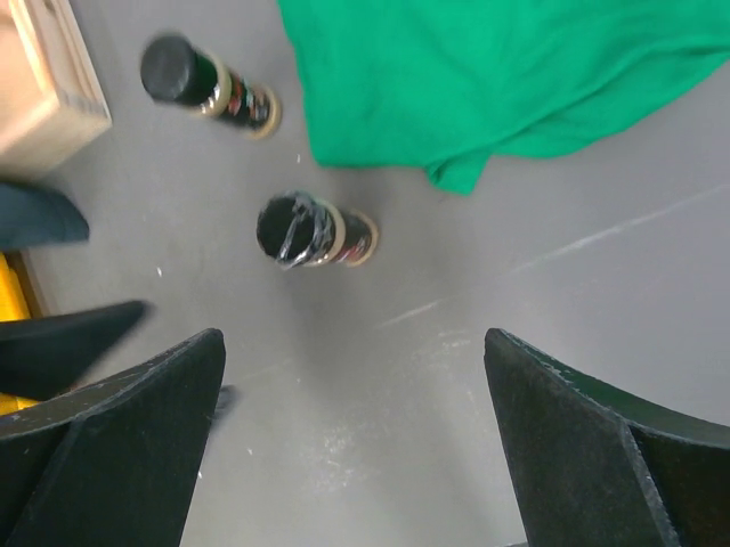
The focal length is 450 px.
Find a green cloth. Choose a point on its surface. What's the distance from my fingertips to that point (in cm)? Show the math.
Where the fingertips would meet: at (353, 338), depth ≈ 14.9 cm
Green cloth: at (513, 80), depth ≈ 28.5 cm
Forward = object depth - fingertip depth = 28.5 - 14.9 = 13.6 cm
Right of the fingertips ≈ 9.9 cm
Down from the fingertips ≈ -14.7 cm
Total distance = sqrt(forward^2 + right^2 + down^2) = sqrt(13.6^2 + 9.9^2 + (-14.7)^2) = 22.3 cm
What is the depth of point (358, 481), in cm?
35.3
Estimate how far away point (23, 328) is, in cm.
21.5
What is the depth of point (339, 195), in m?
0.34
